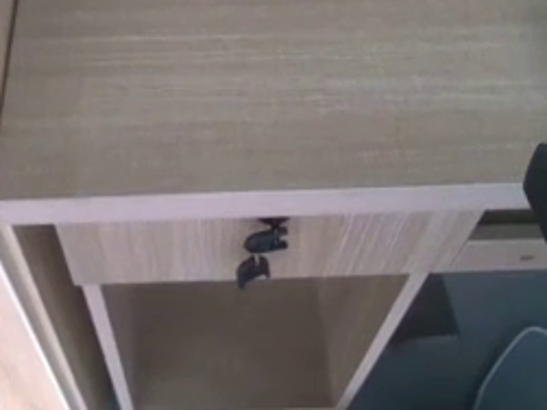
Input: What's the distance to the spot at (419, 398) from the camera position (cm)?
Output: 111.4 cm.
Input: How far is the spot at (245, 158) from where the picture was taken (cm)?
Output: 44.5 cm.
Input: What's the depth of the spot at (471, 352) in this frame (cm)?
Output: 116.2 cm.
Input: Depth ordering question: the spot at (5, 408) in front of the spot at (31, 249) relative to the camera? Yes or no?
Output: No.
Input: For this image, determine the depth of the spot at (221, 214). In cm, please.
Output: 44.2 cm.
